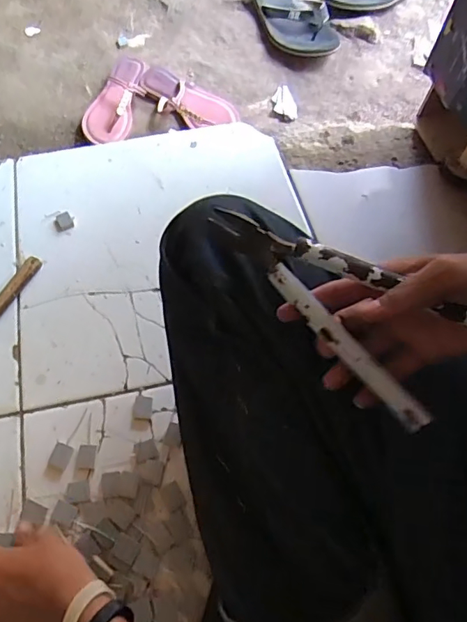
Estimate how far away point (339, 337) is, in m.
0.360
